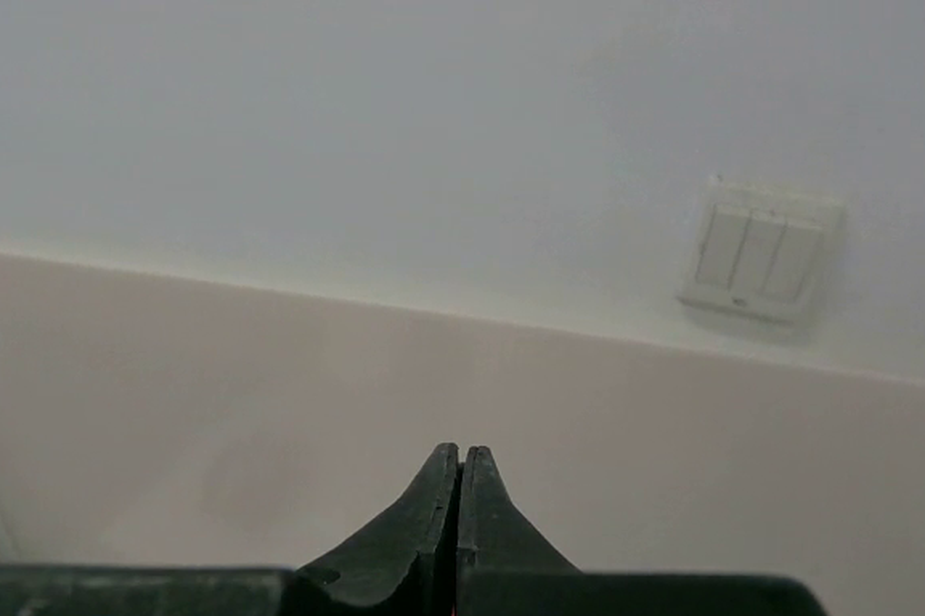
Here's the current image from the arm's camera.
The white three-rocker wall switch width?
Approximately 83 millimeters.
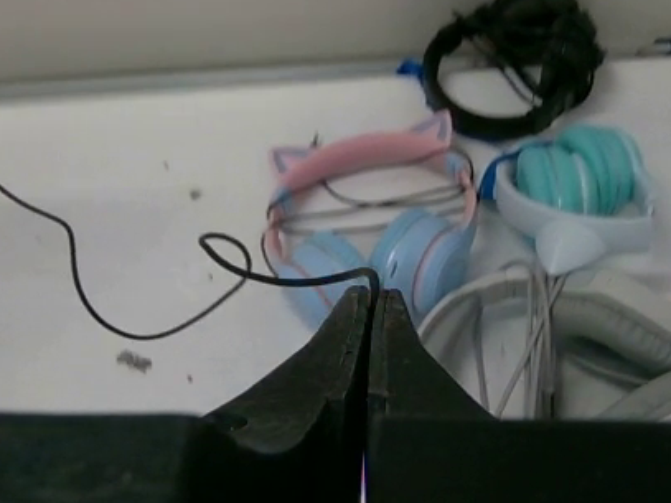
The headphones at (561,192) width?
Approximately 114 millimeters.
